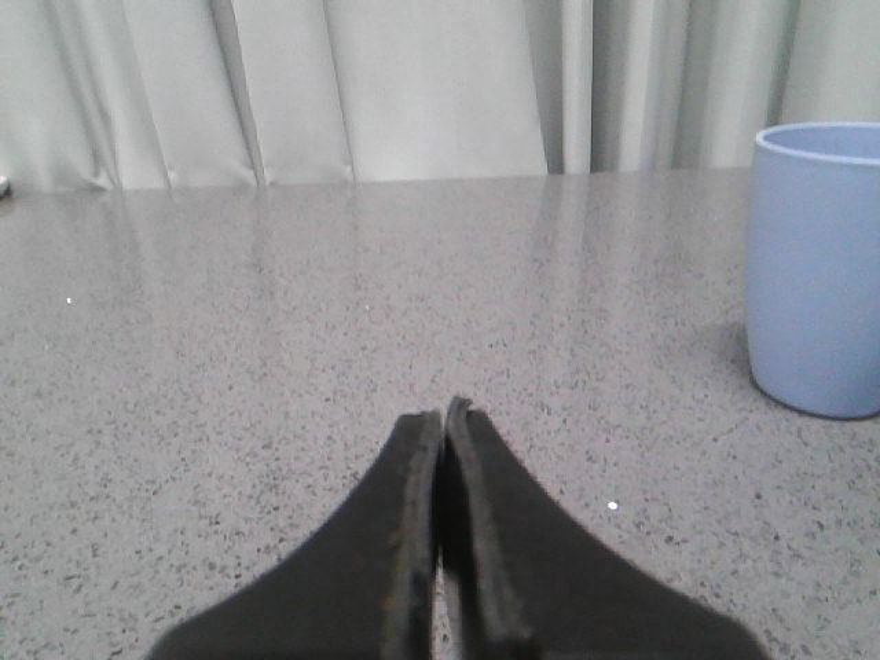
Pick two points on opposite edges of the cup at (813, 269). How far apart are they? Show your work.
Actual size: about 12.0 cm
Edges: (813, 123), (813, 413)
Size in pixels = 413 - 123 = 290 px
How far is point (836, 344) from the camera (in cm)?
25.4
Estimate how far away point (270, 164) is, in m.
0.656
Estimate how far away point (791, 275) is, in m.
0.254
